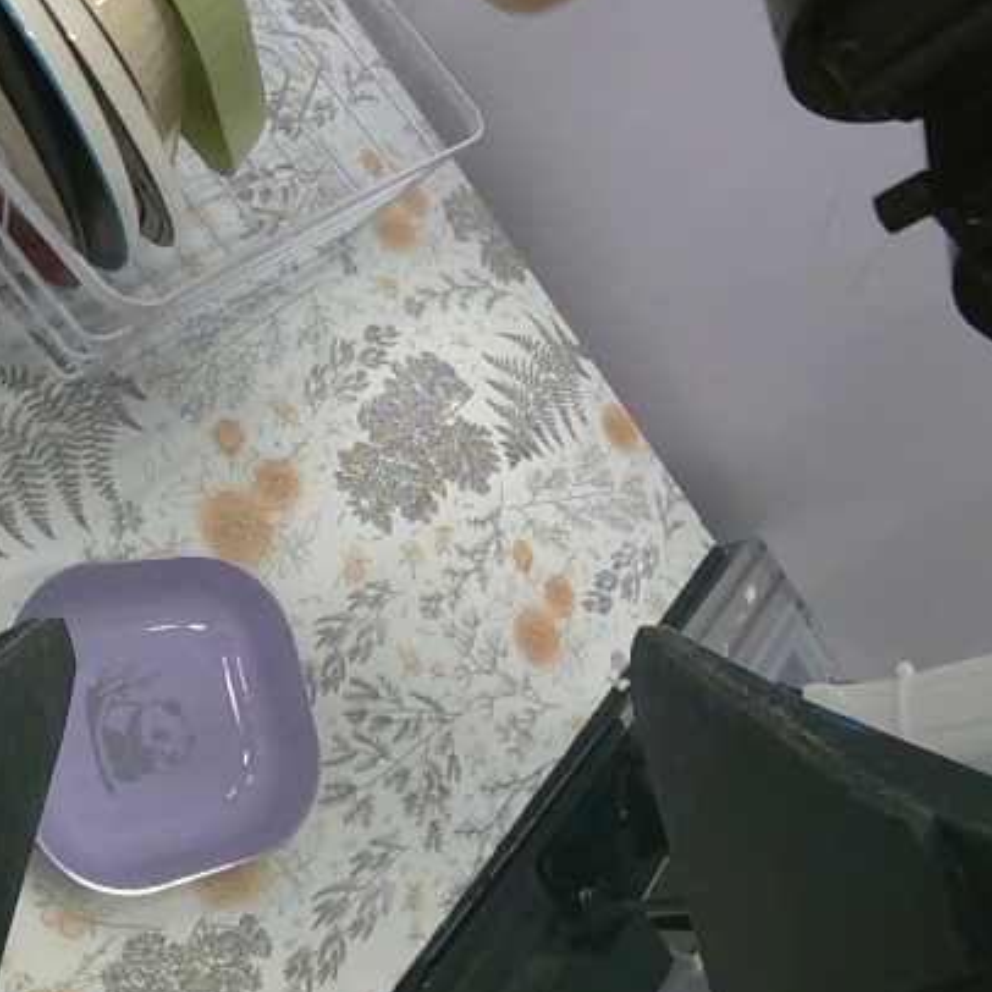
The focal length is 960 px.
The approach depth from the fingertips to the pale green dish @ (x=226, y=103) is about 13.1 inches.
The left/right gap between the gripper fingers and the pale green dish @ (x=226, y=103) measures 2.3 inches to the left.
